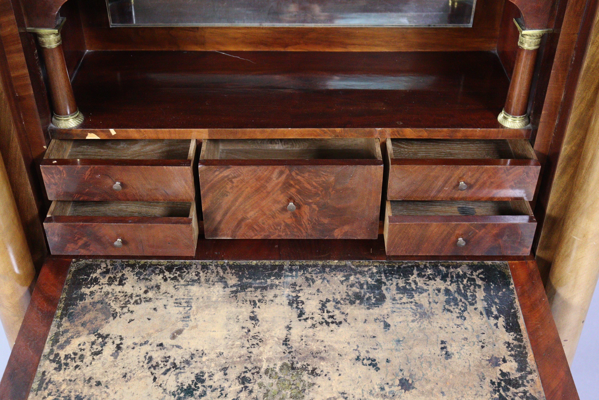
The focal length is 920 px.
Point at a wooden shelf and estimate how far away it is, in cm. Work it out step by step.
Location: (289, 94)
Opposite edges: (77, 94), (505, 94)
Size in the image = 505 - 77 = 428 px
Actual size ~ 74.8 cm
Distance from the camera = focal length * actual size / size in the image = 920 * 74.8 / 428 = 160.8 cm
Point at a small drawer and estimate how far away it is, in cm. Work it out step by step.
Location: (290, 189)
Opposite edges: (200, 189), (380, 189)
Size in the image = 380 - 200 = 180 px
Actual size ~ 30.0 cm
Distance from the camera = focal length * actual size / size in the image = 920 * 30.0 / 180 = 153.3 cm
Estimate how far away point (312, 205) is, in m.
1.528
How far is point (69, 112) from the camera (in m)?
1.513
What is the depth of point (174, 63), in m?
1.702
